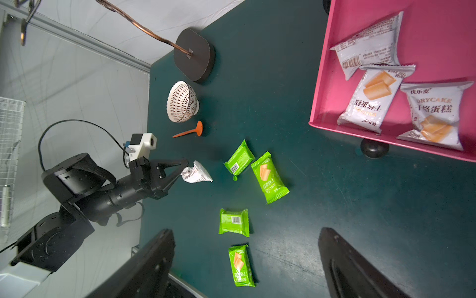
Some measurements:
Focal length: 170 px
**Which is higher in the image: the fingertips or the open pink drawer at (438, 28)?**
the open pink drawer at (438, 28)

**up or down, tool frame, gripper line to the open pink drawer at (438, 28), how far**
114 millimetres up

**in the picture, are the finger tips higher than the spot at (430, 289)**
yes

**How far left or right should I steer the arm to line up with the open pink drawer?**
217 millimetres to the right

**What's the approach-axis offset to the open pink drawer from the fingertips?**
159 millimetres

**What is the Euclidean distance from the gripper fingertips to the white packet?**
303 millimetres

